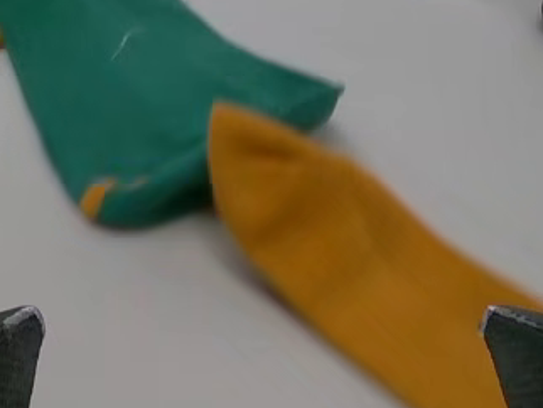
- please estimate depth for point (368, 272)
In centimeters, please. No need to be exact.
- 19 cm
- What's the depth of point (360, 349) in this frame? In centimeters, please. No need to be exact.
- 18 cm
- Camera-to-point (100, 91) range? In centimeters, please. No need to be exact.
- 23 cm
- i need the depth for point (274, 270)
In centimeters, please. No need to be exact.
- 19 cm
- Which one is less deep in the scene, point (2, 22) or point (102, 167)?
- point (102, 167)
